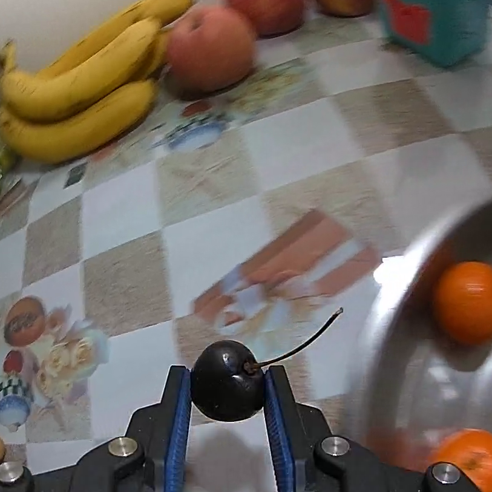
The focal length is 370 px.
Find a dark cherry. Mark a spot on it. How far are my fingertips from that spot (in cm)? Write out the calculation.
Where the fingertips would meet: at (225, 384), depth: about 12.9 cm
Dark cherry: at (226, 374), depth: about 11.4 cm
Ahead = object depth - fingertip depth = 11.4 - 12.9 = -1.5 cm
Right of the fingertips: about 0.0 cm
Down from the fingertips: about -0.7 cm
Total distance = sqrt(ahead^2 + right^2 + down^2) = sqrt((-1.5)^2 + 0.0^2 + (-0.7)^2) = 1.7 cm
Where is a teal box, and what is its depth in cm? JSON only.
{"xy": [441, 20], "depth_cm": 16.6}
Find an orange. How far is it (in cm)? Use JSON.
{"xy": [471, 290], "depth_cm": 12.7}
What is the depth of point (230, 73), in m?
0.246
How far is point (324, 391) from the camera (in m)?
0.166
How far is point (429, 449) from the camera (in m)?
0.136
